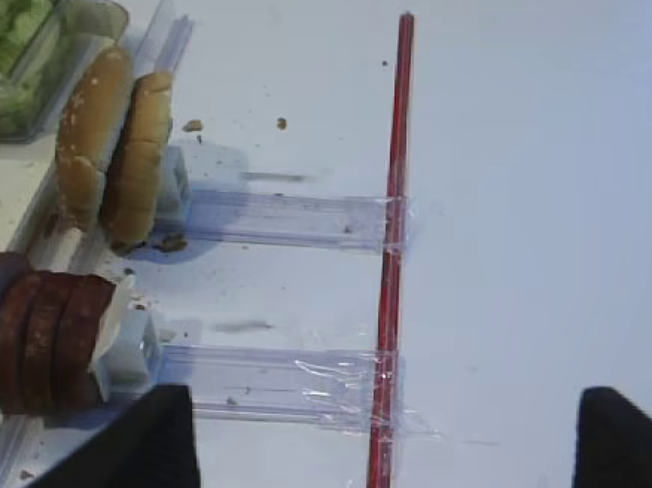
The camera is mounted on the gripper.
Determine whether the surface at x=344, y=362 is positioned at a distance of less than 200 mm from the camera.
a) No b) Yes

a

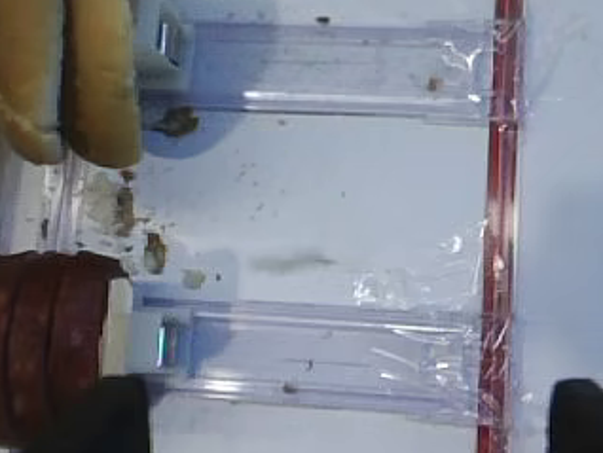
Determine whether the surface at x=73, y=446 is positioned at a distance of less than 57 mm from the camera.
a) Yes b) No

b

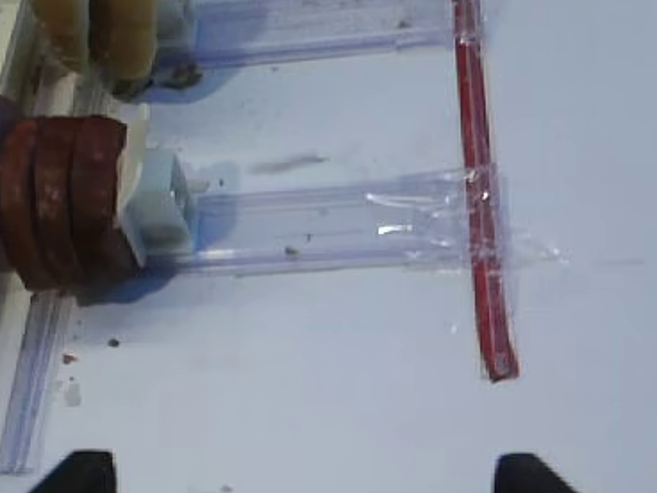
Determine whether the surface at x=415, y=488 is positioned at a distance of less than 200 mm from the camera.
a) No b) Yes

a

